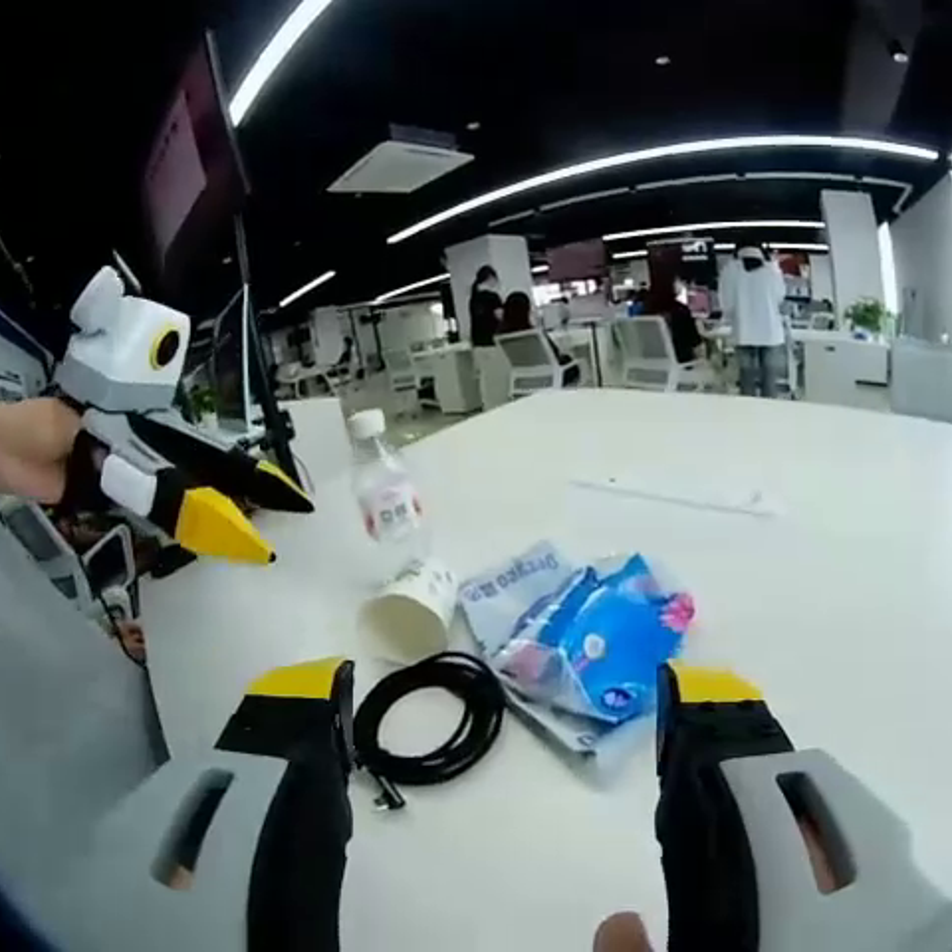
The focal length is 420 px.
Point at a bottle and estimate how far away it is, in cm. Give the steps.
Position in the image: (387, 494)
Edges: (358, 501), (411, 484)
Size in pixels = √((411 - 358)² + (501 - 484)²) = 56 px
True size ≈ 5.2 cm
Distance = focal length × true size / size in pixels = 420 × 5.2 / 56 = 39.0 cm
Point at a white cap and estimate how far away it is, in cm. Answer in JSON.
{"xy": [369, 421], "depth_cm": 35.6}
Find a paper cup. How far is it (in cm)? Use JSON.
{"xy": [405, 623], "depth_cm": 29.2}
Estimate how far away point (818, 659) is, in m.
0.219
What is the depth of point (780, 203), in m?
3.580
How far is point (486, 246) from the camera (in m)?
4.862
